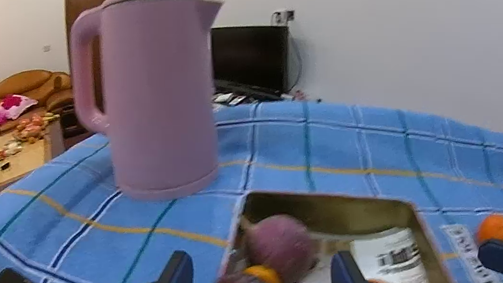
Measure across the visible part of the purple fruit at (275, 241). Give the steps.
Real span ~ 5.0 cm
Opposite edges: (253, 225), (310, 267)
Apparent span = sqrt((310 - 253)**2 + (267 - 225)**2) = 71 px
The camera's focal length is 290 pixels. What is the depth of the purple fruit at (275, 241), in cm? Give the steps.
Distance from the camera = focal length * real span / apparent span = 290 * 5.0 / 71 = 20.4 cm
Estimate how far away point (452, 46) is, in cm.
107.2
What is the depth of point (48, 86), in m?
2.67
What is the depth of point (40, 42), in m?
2.74
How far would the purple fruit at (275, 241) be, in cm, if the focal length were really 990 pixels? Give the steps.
Distance from the camera = focal length * real span / apparent span = 990 * 5.0 / 71 = 69.7 cm
